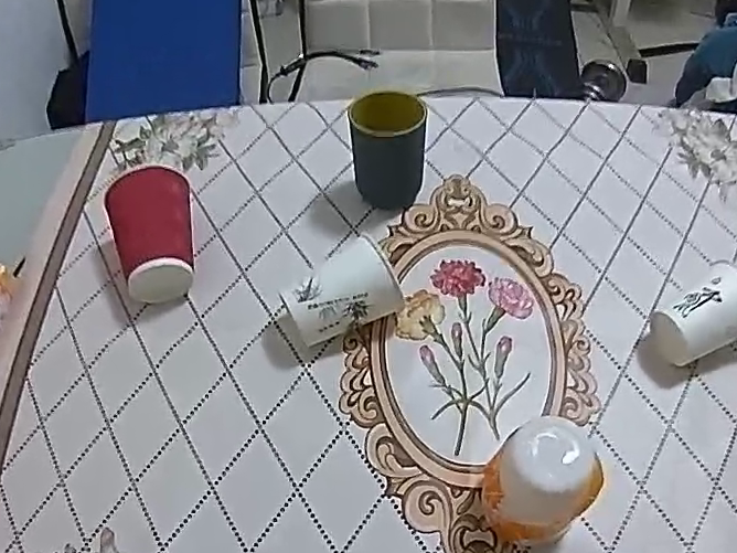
### Hey, quick question: would the dark green cup seen at (x=387, y=147) be narrow enough for the gripper if the fingers open to 10 cm?
yep

### To get the red cup seen at (x=151, y=234) over to the dark green cup seen at (x=387, y=147), would it have to go right or left in the image?
right

### The red cup seen at (x=151, y=234) won't move. To reach it, does the dark green cup seen at (x=387, y=147) go up or down in the image?
down

